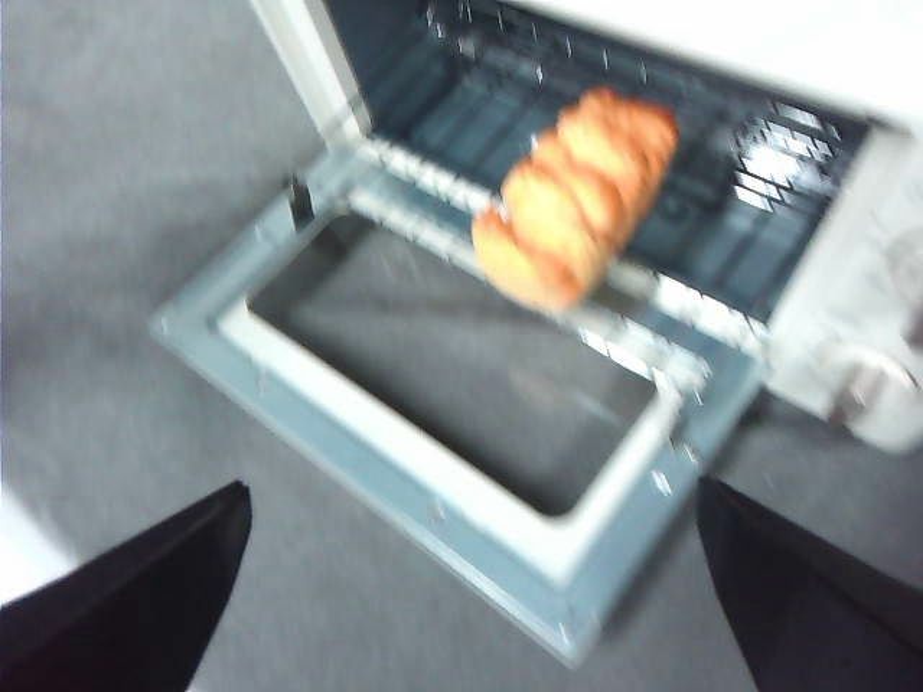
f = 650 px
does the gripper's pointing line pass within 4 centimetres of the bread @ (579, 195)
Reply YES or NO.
NO.

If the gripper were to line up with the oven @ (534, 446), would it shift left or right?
Right.

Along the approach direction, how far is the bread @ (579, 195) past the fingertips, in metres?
0.168 metres.

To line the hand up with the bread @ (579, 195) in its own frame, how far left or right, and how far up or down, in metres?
0.043 metres to the right / 0.032 metres up.

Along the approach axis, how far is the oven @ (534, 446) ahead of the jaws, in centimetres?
20.4 centimetres.

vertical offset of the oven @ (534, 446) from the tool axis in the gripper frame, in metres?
0.107 metres down.

